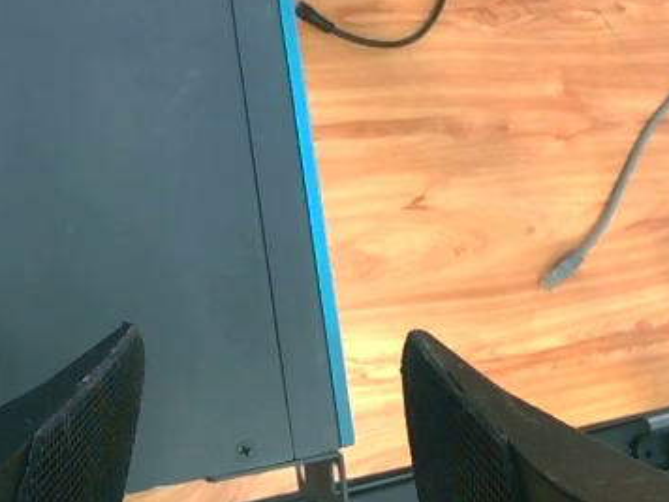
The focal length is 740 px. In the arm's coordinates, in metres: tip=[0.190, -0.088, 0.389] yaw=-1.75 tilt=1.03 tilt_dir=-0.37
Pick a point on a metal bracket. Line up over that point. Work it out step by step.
Metal bracket: pixel (322, 476)
Spot straight below the gripper: (206, 339)
Offset right in the image ≈ 0.040 m
Offset up in the image ≈ -0.043 m
Image right, in the arm's axes = (cos(yaw), sin(yaw)) = (cos(-1.75), sin(-1.75)) = (-0.178, -0.984)
Image up, in the arm's axes = (-sin(yaw), cos(yaw)) = (0.984, -0.178)
Move = offset right · image right + offset up · image up = 0.040 · (-0.178, -0.984) + (-0.043) · (0.984, -0.178) = (-0.049, -0.032) m
Target = tip + move = (0.190, -0.088) + (-0.049, -0.032) = (0.141, -0.120) m
Length of the move = √((-0.049)² + (-0.032)²) = 0.059 m
Already lined up (within 0.02 m)? 0.059 ≥ 0.02, so no
